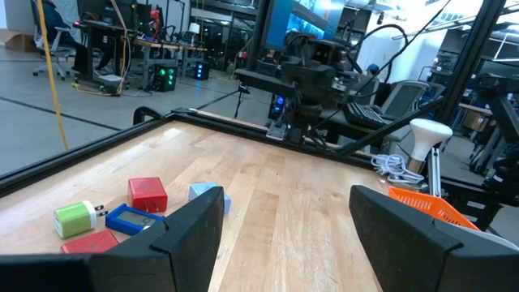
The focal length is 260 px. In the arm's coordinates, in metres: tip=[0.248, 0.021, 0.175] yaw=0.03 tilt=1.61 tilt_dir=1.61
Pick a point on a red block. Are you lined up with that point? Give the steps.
Red block: pixel (147, 193)
Going straight down, the gripper lands: below the picture
Error right in the picture ≈ -0.141 m
Error up in the picture ≈ 0.231 m
Picture right, in the arm's axes = (cos(yaw), sin(yaw)) = (cos(0.03), sin(0.03)) = (1.000, 0.030)
Picture up, in the arm's axes = (-sin(yaw), cos(yaw)) = (-0.030, 1.000)
Move = error right × picture right + error up × picture up = -0.141 × (1.000, 0.030) + 0.231 × (-0.030, 1.000) = (-0.148, 0.227) m
New position = tip + move = (0.248, 0.021) + (-0.148, 0.227) = (0.100, 0.248) m
Distance to move = √((-0.148)² + 0.227²) = 0.271 m
Lined up (within 0.02 m)? 0.271 ≥ 0.02, so no
